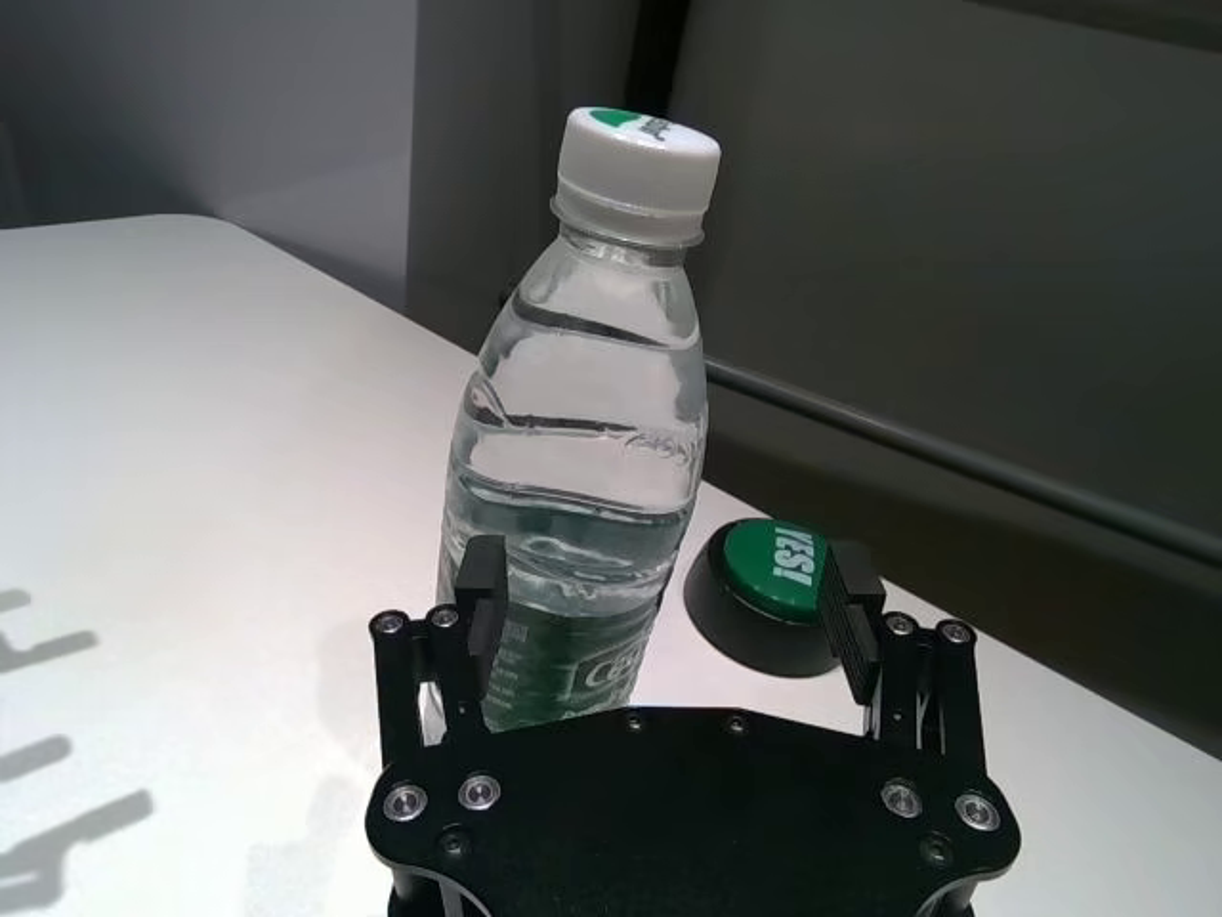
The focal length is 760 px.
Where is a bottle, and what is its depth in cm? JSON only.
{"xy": [583, 415], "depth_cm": 15.7}
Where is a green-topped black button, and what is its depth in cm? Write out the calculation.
Location: (753, 591)
Edges: (760, 520), (760, 669)
Size in pixels = 669 - 520 = 149 px
Actual size ~ 7.2 cm
Distance = focal length * actual size / size in pixels = 760 * 7.2 / 149 = 36.7 cm
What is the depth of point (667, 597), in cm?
37.3
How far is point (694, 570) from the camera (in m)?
0.369
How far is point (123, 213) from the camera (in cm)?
74.1
